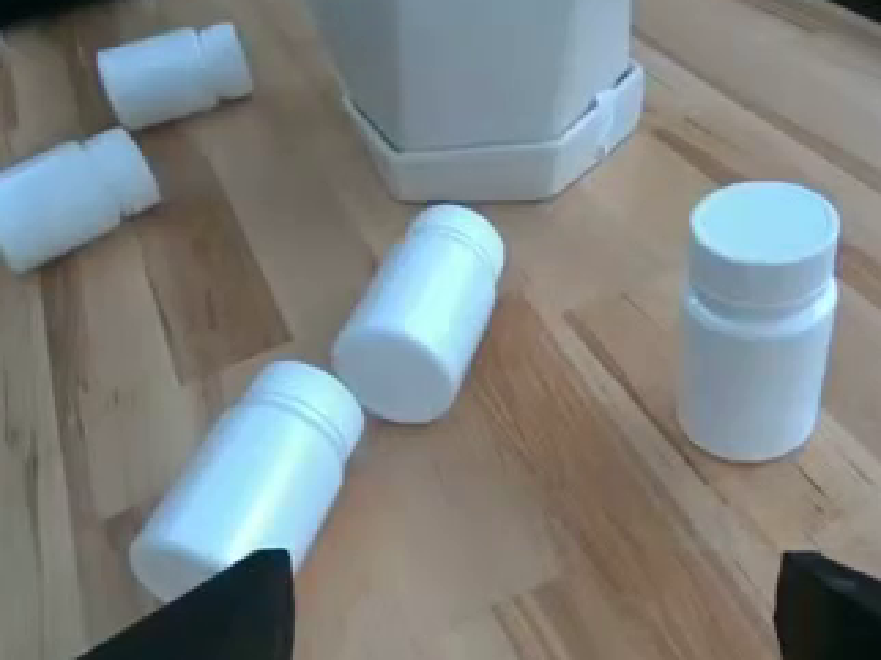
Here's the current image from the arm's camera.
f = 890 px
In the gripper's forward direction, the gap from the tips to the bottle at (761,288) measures 4.5 inches.
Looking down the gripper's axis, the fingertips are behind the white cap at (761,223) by 5.0 inches.
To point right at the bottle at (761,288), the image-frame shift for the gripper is up.
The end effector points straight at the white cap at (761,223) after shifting 2.5 inches right and 1.1 inches up.
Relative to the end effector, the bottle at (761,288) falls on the right.
